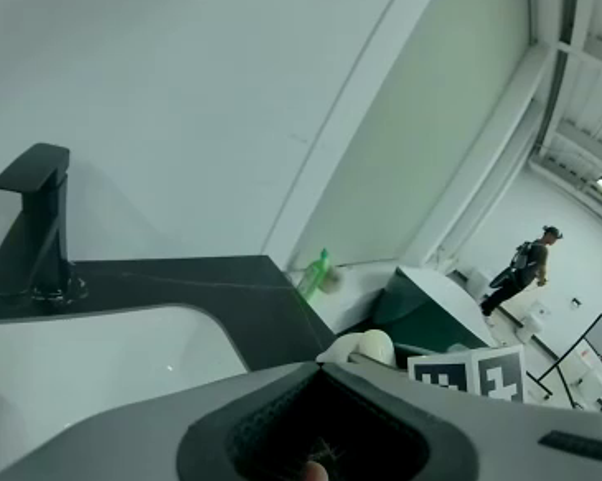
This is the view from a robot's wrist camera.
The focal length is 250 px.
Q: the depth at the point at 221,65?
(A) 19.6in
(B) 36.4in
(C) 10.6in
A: C
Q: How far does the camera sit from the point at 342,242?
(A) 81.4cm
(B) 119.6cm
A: B
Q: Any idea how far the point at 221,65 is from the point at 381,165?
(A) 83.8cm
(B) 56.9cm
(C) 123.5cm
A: A
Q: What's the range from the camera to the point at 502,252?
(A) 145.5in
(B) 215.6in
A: A
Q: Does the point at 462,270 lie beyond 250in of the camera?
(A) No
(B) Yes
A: A
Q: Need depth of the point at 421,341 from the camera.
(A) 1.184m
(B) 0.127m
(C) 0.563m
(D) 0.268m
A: A
